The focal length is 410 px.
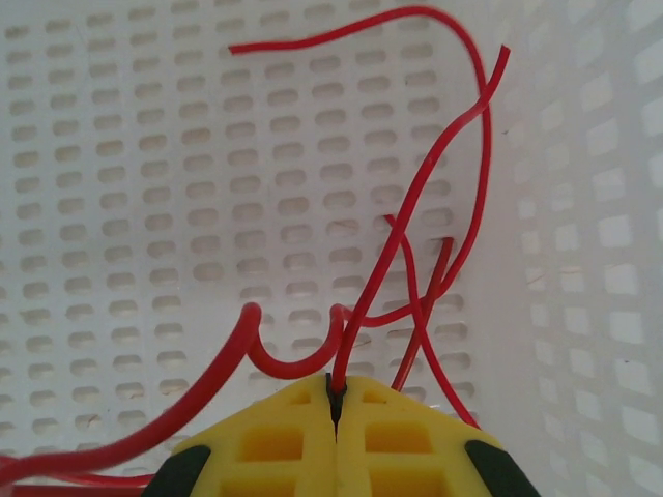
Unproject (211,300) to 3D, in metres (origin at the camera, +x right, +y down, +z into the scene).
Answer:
(-0.040, 0.018, 0.137)

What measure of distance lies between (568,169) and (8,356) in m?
0.202

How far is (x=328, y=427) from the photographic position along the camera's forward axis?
6.9cm

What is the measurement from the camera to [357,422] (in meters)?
0.070

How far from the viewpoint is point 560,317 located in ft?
0.440

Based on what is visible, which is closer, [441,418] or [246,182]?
[441,418]

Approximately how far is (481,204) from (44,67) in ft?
0.521

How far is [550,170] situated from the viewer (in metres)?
0.136

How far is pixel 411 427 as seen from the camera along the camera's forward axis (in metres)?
0.071

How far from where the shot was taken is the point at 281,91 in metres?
0.136

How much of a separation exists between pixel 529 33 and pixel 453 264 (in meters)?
0.085

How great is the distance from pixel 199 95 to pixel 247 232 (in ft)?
0.164

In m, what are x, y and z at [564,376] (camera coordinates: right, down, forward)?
(0.077, 0.042, 0.133)

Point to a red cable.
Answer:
[386, 255]

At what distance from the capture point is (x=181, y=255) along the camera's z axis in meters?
0.138

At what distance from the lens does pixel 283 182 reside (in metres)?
0.136

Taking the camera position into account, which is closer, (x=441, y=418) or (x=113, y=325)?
(x=441, y=418)
